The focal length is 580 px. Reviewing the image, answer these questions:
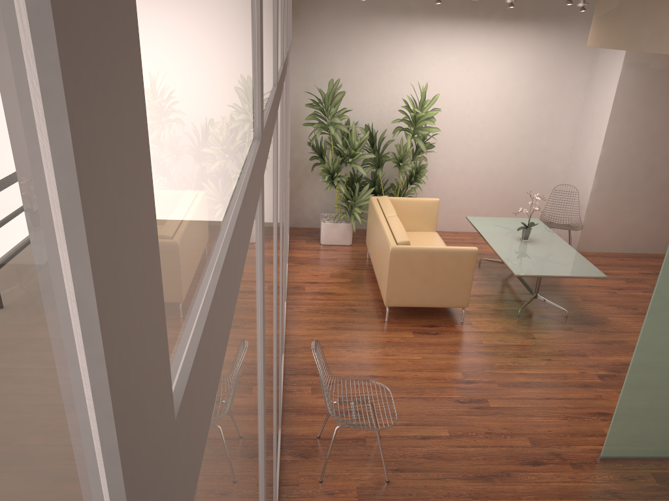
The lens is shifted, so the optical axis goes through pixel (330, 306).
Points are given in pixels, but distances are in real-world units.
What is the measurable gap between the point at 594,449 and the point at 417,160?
4468 millimetres

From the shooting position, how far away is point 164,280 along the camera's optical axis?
35cm

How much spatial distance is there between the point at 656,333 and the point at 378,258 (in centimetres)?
309

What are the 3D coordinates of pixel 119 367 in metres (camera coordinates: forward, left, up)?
(0.24, 0.09, -0.03)

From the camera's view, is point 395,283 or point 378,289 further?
point 378,289

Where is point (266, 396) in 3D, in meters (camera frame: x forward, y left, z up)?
(1.83, 0.20, -0.29)

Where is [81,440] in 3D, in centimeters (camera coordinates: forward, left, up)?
(22, 9, -5)

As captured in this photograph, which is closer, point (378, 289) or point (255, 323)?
point (255, 323)

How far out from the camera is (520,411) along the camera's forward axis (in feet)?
15.0

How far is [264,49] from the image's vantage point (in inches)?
54.4

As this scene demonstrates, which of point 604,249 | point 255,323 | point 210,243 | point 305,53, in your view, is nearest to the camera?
point 210,243

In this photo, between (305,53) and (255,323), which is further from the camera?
(305,53)

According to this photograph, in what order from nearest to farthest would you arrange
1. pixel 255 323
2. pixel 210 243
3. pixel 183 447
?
pixel 183 447, pixel 210 243, pixel 255 323

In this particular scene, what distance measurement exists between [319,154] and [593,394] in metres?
4.40

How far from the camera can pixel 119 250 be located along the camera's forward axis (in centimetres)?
23

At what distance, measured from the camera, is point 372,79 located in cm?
749

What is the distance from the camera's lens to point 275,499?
298 cm

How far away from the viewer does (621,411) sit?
3.91 metres

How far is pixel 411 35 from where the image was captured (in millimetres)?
7285

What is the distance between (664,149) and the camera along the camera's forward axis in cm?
737

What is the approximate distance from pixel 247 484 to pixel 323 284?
219 inches

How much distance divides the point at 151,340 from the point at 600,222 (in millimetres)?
8438

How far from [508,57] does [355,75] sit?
1.99 meters
